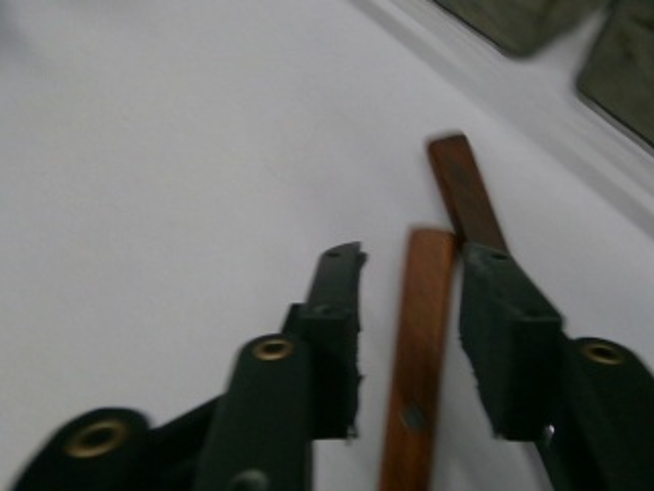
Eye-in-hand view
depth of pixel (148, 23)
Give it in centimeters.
It's roughly 22.4cm from the lens.
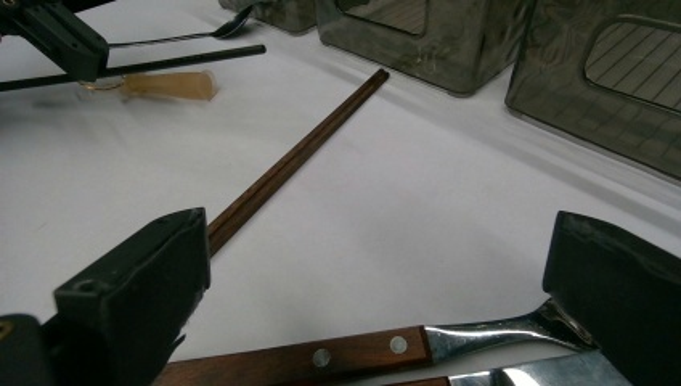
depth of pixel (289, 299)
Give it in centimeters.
It's roughly 14.7cm from the lens.
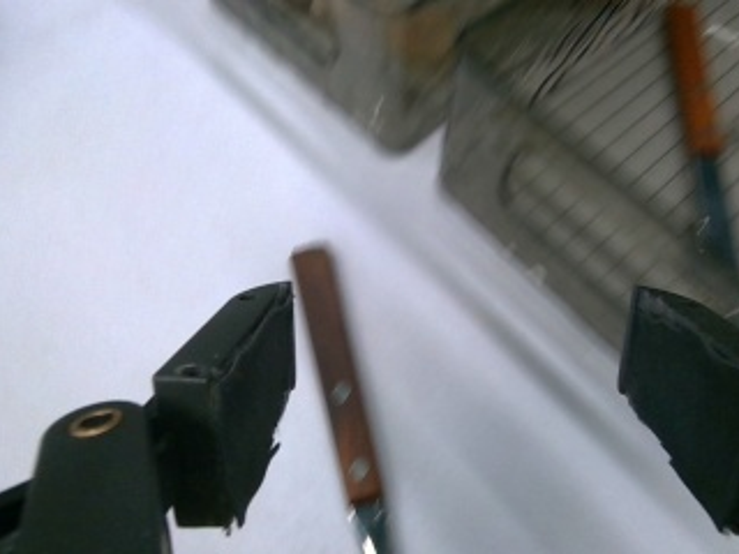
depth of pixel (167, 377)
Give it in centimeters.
It's roughly 6.8cm from the lens.
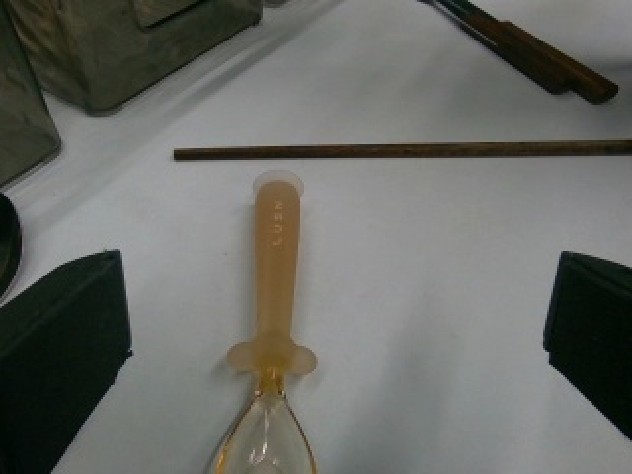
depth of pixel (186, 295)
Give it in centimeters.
It's roughly 15.0cm from the lens.
